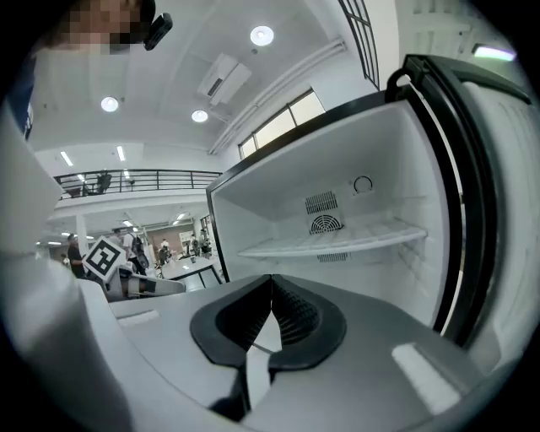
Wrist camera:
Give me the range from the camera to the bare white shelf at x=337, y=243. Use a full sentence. Measured from the camera, the bare white shelf at x=337, y=243 is 193 millimeters away.
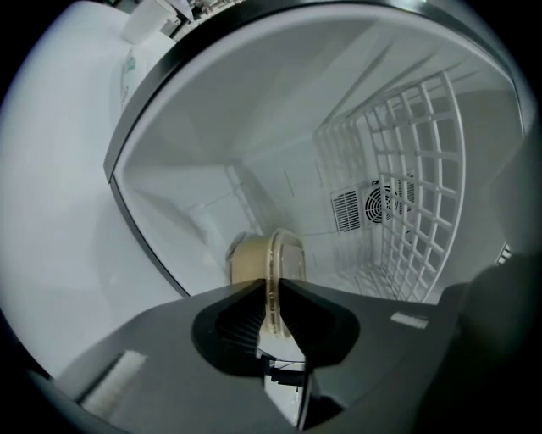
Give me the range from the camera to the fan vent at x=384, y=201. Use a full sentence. Measured from the camera, the fan vent at x=384, y=201 is 209 millimeters away.
